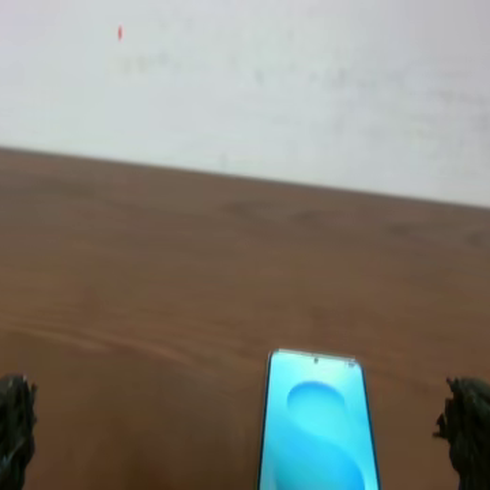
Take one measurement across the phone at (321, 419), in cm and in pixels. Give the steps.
Real size ~ 6.8 cm
Edge pixels: (264, 419), (369, 419)
Size in the image = 369 - 264 = 105 px
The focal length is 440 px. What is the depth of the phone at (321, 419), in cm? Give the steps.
Depth = focal length * real size / size in the image = 440 * 6.8 / 105 = 28.5 cm
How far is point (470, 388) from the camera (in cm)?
9.5
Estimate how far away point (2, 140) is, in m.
0.631
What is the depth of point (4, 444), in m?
0.077
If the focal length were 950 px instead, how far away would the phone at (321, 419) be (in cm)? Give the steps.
Depth = focal length * real size / size in the image = 950 * 6.8 / 105 = 61.5 cm
